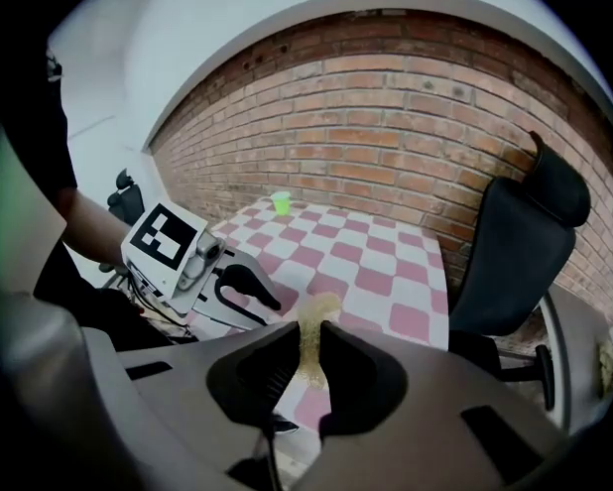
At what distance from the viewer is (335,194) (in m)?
0.573

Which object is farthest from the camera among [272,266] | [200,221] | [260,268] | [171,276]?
[272,266]

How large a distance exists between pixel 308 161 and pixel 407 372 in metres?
0.632

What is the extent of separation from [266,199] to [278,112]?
1.321ft

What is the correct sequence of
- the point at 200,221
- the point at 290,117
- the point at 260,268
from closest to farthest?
the point at 200,221, the point at 260,268, the point at 290,117

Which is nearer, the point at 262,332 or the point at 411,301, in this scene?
the point at 262,332

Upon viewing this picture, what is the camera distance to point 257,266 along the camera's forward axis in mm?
215

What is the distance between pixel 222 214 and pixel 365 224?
1126mm

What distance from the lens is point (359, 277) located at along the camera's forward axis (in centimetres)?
34.0

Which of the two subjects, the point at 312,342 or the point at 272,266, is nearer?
the point at 312,342

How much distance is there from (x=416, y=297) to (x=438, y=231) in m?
0.321

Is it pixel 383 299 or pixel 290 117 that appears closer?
pixel 383 299

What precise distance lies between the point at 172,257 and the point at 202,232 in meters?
0.046

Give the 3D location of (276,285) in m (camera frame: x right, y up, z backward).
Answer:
(-0.072, -0.094, -0.343)

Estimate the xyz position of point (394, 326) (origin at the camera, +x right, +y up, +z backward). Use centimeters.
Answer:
(16.8, -15.6, -24.1)

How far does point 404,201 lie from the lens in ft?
1.475

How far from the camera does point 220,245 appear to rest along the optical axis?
18.0cm

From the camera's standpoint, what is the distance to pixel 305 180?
1.978 feet

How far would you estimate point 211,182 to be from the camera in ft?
3.185

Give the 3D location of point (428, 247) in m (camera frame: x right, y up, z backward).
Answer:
(0.377, -0.005, -0.388)

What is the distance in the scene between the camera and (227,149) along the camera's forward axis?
0.712m

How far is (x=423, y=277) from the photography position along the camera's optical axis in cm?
31.4

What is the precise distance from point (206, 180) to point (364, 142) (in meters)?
1.133
